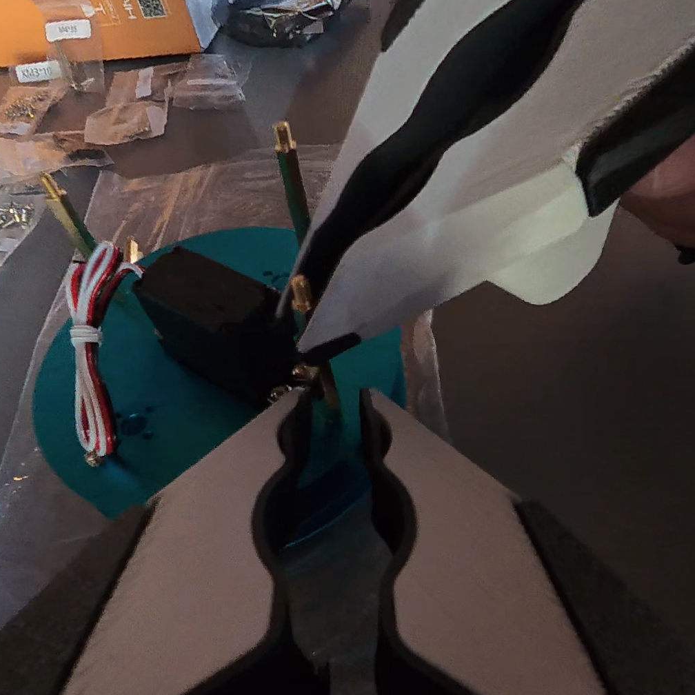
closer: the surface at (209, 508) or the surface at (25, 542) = The surface at (209, 508)
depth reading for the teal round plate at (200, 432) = 159 millimeters
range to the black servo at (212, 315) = 146 millimeters
